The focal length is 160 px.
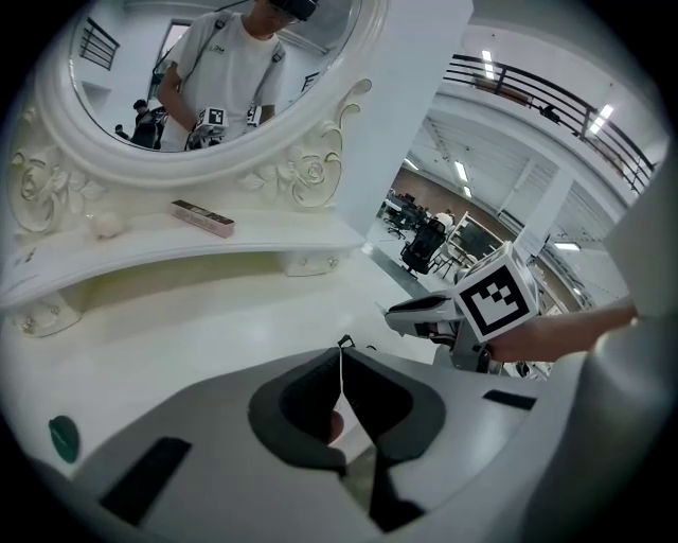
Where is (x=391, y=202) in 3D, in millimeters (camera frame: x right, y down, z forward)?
(1622, -2115, 4541)

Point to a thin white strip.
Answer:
(339, 374)

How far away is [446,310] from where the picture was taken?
168 millimetres

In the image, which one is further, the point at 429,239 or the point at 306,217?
the point at 429,239

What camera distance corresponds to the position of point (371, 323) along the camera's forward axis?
298mm

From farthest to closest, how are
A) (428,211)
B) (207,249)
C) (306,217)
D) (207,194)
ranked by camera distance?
(428,211)
(306,217)
(207,194)
(207,249)

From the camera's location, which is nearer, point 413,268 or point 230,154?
point 230,154

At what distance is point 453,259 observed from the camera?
387.1cm

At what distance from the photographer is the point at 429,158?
138.45 inches

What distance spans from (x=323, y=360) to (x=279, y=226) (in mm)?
249

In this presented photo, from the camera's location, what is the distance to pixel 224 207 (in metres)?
0.242

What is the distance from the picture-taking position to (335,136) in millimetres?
266

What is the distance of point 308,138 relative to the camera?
246 mm

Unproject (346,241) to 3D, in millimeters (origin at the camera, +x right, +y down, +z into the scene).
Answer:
(18, -62, 330)

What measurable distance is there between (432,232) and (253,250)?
9.694ft

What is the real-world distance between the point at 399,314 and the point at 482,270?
13.2cm

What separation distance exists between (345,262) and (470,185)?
17.383 ft

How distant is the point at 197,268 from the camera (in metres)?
0.237
